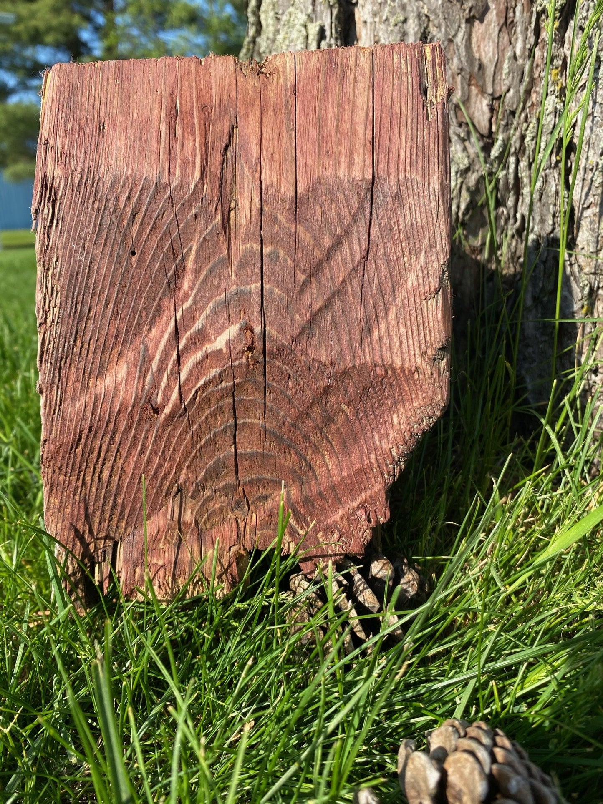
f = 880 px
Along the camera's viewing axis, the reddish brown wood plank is 29.9 centimeters out.
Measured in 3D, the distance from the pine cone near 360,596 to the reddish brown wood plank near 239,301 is 11.0 centimeters.
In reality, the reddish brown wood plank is 14.2 centimeters wide.
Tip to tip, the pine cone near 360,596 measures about 4.9 centimeters.
